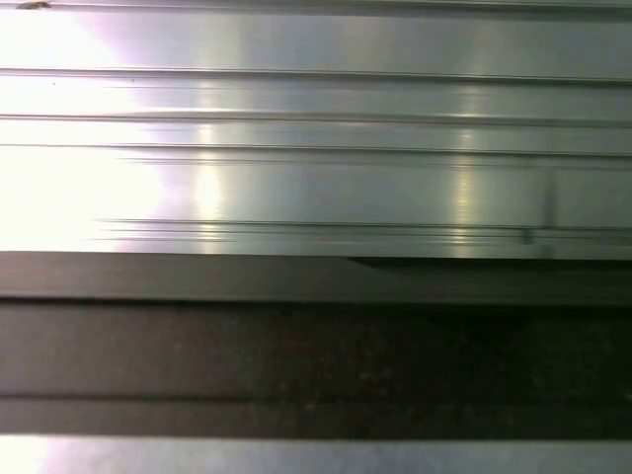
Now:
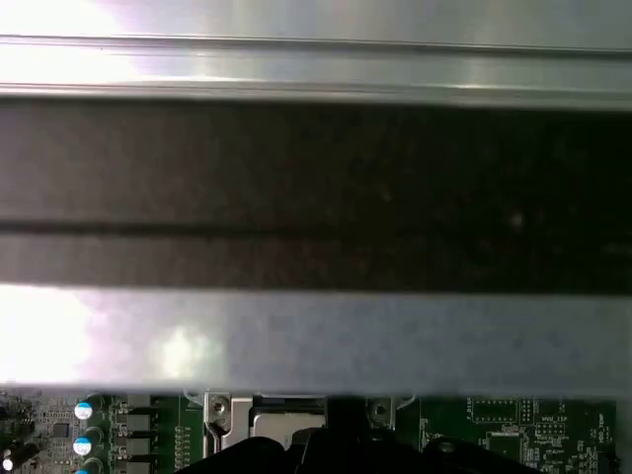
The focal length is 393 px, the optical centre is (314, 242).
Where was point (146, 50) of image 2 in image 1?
[150, 83]
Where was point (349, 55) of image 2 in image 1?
[352, 86]
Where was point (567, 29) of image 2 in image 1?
[563, 59]
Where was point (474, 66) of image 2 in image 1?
[475, 96]
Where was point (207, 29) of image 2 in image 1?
[213, 61]
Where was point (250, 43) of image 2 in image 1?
[254, 75]
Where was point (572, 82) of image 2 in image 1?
[569, 111]
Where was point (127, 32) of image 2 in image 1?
[130, 64]
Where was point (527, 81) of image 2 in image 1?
[526, 110]
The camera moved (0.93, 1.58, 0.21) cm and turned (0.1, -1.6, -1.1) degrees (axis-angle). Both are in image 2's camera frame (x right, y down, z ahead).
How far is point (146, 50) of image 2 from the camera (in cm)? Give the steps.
In image 1: (150, 83)
Lens distortion: small
Without the rotation = (150, 83) rotated by (-0.1, 1.6, 1.1) degrees = (166, 83)
Parallax in y = 83 − 50 = 33 px
Pixels from centre = 83 − 242 = -159 px
Depth = (focal length × move down − pixels from centre × move ahead) / parallax = (393 × 1.58 − (-159) × 0.21) / 33 = (620.94 − (-33.39)) / 33 = 654.33 / 33 = 19.8 cm
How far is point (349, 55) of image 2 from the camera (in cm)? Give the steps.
In image 1: (352, 86)
Lens distortion: small
Without the rotation = (352, 86) rotated by (-0.1, 1.6, 1.1) degrees = (366, 87)
Parallax in y = 87 − 55 = 32 px
Pixels from centre = 87 − 242 = -155 px
Depth = (focal length × move down − pixels from centre × move ahead) / parallax = (393 × 1.58 − (-155) × 0.21) / 32 = (620.94 − (-32.55)) / 32 = 653.49 / 32 = 20.4 cm
